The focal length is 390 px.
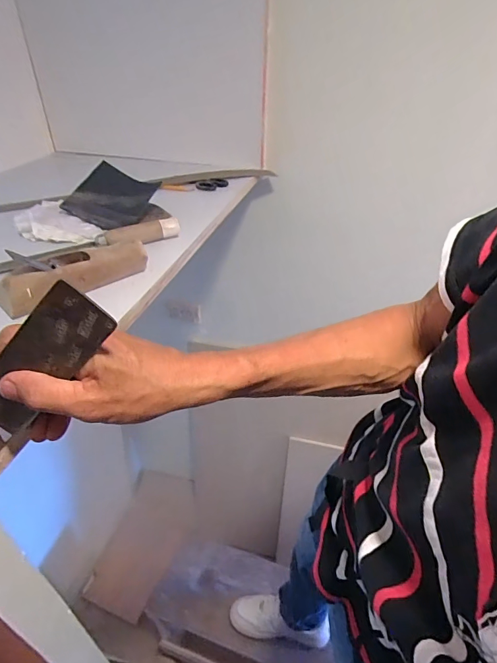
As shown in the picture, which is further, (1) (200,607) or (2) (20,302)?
(1) (200,607)

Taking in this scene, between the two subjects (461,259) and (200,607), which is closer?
(461,259)

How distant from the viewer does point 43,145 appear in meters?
0.97

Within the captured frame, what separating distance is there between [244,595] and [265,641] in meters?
0.13

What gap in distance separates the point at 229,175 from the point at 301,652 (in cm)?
127.6

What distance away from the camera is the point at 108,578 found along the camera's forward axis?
1598 mm

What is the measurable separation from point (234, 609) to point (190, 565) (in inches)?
8.30

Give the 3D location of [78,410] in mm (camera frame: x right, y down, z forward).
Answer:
(-107, 50, 243)

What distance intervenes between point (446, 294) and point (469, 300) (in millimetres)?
31

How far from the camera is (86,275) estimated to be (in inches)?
17.95

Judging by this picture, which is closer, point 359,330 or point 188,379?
point 188,379

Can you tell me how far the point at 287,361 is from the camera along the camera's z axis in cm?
30.5

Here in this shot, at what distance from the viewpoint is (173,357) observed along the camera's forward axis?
27.1 centimetres

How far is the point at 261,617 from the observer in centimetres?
107.6

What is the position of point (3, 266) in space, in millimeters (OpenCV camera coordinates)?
(-312, -83, 494)

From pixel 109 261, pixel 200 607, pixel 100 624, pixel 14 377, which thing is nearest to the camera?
pixel 14 377

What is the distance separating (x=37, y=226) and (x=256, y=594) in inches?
46.08

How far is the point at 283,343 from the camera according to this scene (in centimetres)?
32.1

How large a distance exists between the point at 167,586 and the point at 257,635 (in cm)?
30.5

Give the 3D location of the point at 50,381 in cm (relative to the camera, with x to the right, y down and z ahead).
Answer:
(-12.6, 3.2, 24.6)

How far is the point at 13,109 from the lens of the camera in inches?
34.84

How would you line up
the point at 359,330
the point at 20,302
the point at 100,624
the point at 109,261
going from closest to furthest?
the point at 359,330, the point at 20,302, the point at 109,261, the point at 100,624

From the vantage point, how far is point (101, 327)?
228mm
